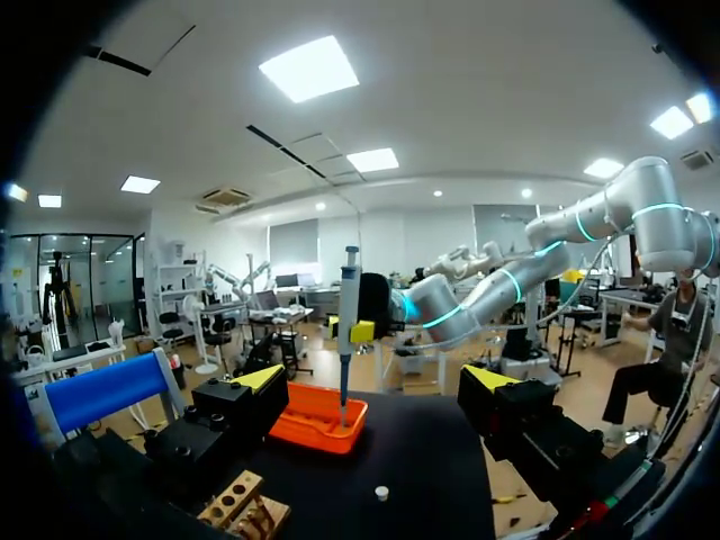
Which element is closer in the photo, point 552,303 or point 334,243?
point 552,303

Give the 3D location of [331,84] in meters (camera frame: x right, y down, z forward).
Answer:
(-0.305, -1.504, 1.345)

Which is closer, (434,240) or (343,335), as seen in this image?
(343,335)

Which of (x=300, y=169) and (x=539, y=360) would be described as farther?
(x=300, y=169)

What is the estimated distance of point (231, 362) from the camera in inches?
105.90

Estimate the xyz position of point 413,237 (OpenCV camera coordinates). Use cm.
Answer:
(91.2, -94.5, 505.2)

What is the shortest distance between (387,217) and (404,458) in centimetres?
504.8

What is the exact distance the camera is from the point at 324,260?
5.378 meters

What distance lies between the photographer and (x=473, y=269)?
1.562 m

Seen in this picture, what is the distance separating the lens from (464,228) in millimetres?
4854

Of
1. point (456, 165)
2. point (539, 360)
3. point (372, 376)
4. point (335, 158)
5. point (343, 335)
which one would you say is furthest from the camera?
point (456, 165)

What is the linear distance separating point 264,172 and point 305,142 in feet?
3.252

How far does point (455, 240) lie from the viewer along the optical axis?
489.4cm

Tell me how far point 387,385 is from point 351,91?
2716 millimetres

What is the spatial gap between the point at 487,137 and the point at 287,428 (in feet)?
10.129

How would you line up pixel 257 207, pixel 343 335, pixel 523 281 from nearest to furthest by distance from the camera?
pixel 343 335
pixel 523 281
pixel 257 207

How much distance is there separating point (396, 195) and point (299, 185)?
70.36 inches

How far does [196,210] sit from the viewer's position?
3831mm

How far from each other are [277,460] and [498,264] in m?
1.590

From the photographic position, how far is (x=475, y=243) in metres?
4.818

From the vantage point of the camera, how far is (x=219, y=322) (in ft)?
6.718

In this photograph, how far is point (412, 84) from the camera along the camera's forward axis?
1434 mm

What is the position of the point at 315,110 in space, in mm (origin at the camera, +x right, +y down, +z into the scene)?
(-509, -1564, 1733)
